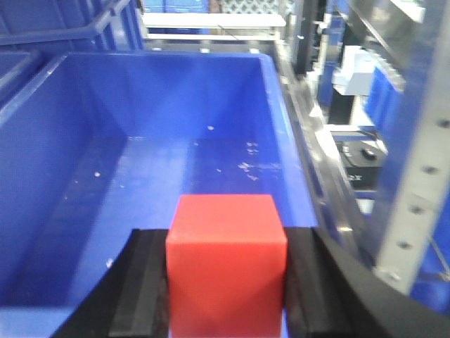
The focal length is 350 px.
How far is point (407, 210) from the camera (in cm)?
37.7
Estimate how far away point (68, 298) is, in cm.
42.0
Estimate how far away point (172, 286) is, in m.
0.099
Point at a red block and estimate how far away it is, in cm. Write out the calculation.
Position in the image: (226, 246)
Endpoints: (166, 265), (286, 265)
Apparent size = 286 - 166 = 120 px
Real size ≈ 3.3 cm
Depth = focal length * real size / apparent size = 350 * 3.3 / 120 = 9.6 cm
